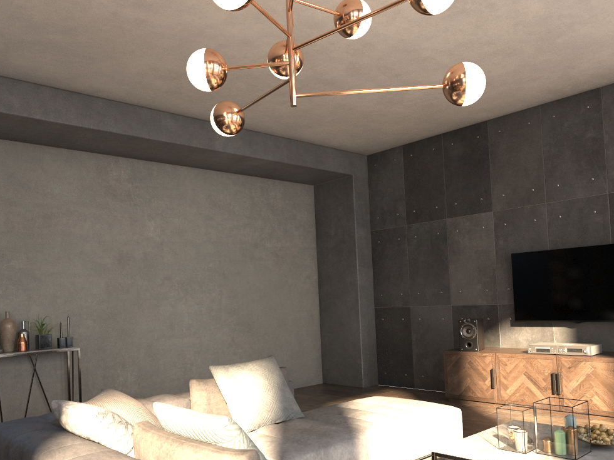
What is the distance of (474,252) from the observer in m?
6.25

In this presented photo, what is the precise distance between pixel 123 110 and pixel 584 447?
14.9ft

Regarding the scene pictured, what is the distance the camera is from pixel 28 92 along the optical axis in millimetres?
4644

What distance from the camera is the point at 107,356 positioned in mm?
5505

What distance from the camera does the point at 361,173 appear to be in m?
7.41

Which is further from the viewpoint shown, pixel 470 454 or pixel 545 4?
pixel 545 4

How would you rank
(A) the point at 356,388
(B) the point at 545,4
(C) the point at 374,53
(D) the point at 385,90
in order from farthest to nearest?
(A) the point at 356,388, (C) the point at 374,53, (B) the point at 545,4, (D) the point at 385,90

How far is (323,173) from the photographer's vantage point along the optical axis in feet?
23.3

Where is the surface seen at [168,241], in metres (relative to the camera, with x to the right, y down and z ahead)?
(-1.54, 0.13, 6.16)

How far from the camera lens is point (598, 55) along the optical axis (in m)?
4.70

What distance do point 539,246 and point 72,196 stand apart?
4.73m

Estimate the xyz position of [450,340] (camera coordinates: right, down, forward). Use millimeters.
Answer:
(1675, 1289, 6398)

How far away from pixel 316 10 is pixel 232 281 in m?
3.69

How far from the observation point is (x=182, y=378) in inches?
238

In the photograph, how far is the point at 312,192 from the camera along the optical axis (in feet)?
25.5

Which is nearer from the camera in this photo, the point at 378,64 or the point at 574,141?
the point at 378,64

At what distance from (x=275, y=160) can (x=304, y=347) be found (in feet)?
8.40

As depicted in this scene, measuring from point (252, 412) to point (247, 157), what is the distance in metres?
3.44

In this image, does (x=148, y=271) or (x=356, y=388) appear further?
(x=356, y=388)

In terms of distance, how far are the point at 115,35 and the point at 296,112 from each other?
2.13 meters

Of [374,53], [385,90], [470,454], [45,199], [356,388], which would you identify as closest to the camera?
[385,90]

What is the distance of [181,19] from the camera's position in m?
3.79

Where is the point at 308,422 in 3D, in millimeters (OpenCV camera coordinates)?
(10, 1214, 3407)
